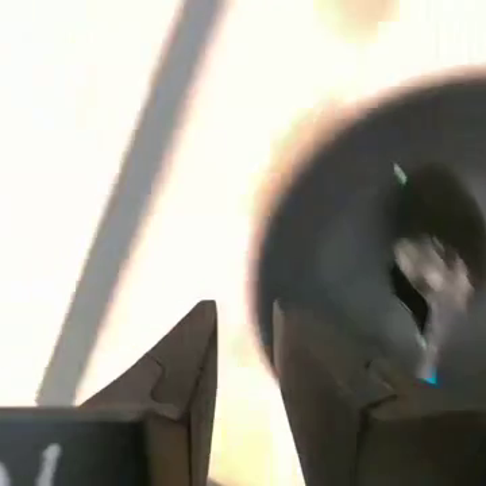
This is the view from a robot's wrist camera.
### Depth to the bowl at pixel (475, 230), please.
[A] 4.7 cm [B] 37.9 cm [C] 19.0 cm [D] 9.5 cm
[C] 19.0 cm

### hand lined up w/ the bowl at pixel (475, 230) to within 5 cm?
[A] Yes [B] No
[B] No

